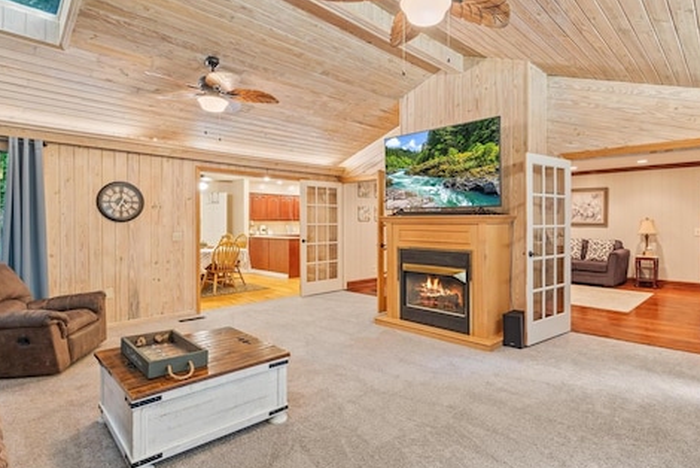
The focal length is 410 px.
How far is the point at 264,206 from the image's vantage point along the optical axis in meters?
10.1

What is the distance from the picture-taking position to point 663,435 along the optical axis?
216 centimetres

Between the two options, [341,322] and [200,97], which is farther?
[341,322]

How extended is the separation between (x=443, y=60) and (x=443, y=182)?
1.30m

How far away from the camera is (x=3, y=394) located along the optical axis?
3.15m

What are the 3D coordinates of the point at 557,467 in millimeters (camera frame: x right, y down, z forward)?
(1029, 1149, 1941)

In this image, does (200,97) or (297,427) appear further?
(200,97)

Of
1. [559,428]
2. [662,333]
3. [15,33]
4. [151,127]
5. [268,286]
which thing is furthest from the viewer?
[268,286]

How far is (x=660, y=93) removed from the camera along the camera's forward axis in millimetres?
3760

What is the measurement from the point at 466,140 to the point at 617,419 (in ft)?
9.06

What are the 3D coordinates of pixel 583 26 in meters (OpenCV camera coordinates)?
(1.66, -1.47, 2.77)

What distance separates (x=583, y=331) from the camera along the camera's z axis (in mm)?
4260

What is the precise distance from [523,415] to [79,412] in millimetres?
2818

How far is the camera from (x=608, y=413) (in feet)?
8.03

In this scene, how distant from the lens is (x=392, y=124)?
6.08 metres

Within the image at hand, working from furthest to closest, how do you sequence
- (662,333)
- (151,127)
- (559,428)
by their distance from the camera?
(151,127), (662,333), (559,428)

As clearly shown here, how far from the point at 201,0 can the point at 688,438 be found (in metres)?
4.39

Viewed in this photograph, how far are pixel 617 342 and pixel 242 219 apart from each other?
8077 millimetres

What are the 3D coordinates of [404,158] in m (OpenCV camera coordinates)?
(0.64, -0.86, 4.66)

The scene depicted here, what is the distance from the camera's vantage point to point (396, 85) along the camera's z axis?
4.97 metres

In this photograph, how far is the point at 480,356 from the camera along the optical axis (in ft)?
11.8

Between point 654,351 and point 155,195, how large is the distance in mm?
5734

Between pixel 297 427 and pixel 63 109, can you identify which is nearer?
pixel 297 427
